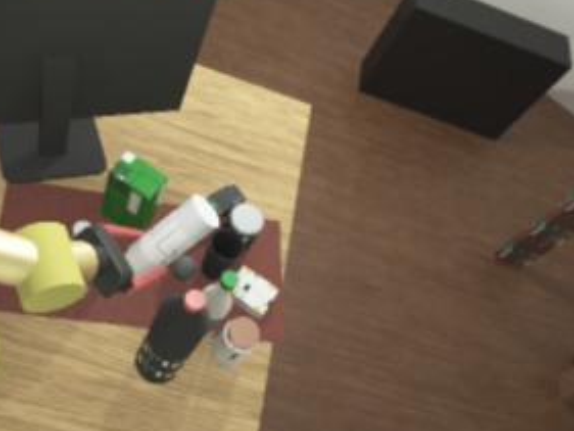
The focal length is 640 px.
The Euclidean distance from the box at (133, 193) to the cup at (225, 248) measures 0.23 m.
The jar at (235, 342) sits 1.15 m from the camera.
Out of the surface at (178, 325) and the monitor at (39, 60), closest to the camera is the surface at (178, 325).
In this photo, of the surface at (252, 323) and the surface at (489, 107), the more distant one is the surface at (489, 107).
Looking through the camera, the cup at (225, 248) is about 1.32 m away.
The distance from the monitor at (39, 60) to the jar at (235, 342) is 0.61 m.
